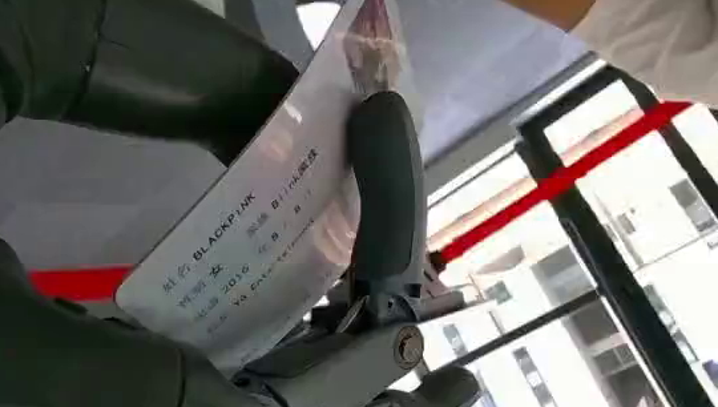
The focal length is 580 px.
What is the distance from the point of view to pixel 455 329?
302.9cm

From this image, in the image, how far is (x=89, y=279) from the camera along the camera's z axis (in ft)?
2.50

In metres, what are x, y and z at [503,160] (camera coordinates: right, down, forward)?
(0.749, -0.221, 2.985)

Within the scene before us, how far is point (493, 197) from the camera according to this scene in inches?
117.22

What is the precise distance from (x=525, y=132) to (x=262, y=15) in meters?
1.97

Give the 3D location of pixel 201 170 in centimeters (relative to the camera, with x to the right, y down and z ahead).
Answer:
(-53.5, -10.9, 197.1)

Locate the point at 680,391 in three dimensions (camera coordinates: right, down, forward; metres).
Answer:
(1.382, 0.811, 2.407)

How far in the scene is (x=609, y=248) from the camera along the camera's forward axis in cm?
265.2

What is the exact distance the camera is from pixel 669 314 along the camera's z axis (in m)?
2.53

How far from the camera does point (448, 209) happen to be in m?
3.06

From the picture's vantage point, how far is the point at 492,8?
2046mm

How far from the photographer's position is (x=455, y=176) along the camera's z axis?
293.5cm

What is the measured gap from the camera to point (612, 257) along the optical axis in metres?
2.64
